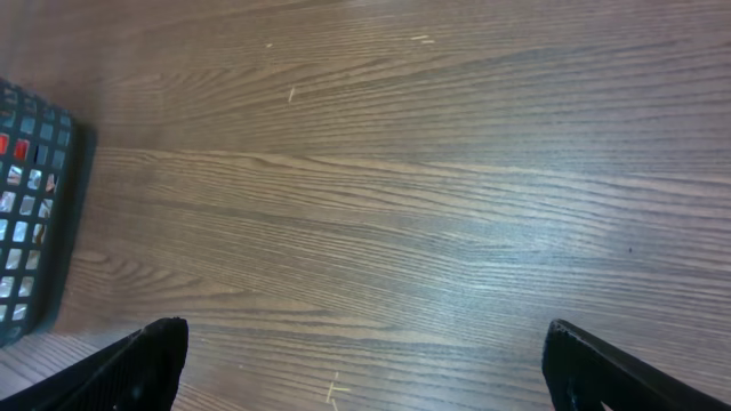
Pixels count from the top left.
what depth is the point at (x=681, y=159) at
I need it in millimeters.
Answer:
295 millimeters, roughly.
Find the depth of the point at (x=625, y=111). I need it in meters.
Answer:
0.317 meters from the camera.
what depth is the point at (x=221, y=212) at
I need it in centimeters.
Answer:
46.6 centimeters from the camera.
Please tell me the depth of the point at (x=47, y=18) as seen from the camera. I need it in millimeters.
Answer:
Its depth is about 749 millimeters.
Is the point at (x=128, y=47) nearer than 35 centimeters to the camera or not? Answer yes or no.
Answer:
No
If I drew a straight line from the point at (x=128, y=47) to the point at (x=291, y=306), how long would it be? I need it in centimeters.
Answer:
I'd say 53.9 centimeters.
